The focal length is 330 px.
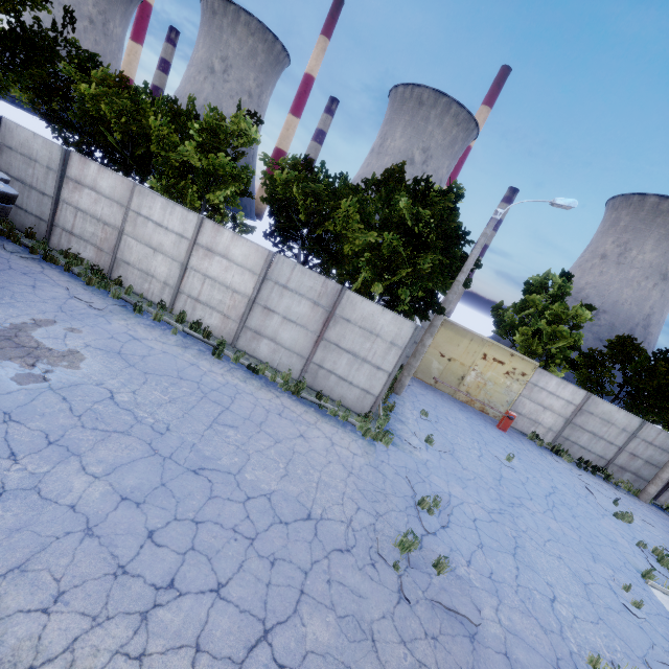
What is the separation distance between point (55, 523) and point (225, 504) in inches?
93.4

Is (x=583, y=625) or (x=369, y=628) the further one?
(x=583, y=625)

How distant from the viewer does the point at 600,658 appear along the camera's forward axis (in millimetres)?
6344

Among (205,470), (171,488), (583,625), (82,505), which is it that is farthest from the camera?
(583,625)

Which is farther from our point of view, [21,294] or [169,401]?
[21,294]

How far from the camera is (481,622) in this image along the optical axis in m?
5.83

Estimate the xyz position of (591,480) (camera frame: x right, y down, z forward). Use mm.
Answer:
(12982, 7377, 16922)

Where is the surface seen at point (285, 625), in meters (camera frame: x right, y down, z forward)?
(-0.67, 4.03, 4.63)

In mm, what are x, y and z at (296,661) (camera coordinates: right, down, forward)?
(-491, 4204, 4305)

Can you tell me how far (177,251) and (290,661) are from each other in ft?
38.0

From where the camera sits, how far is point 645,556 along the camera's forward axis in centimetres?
1171

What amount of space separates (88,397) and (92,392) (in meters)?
0.21

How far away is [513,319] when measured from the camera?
103ft

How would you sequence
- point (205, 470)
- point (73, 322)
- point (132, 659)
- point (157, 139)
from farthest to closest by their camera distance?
point (157, 139)
point (73, 322)
point (205, 470)
point (132, 659)

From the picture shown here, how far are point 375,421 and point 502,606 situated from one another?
19.6ft

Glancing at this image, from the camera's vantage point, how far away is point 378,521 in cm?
734

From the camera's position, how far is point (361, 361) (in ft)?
37.3

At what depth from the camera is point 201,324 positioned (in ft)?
40.2

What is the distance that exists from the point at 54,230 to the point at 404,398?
15.8m

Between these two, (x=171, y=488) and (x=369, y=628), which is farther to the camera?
(x=171, y=488)

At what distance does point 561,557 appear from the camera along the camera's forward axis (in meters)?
9.27

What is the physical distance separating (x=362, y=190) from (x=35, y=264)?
43.8ft

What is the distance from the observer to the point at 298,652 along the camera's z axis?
14.4 ft
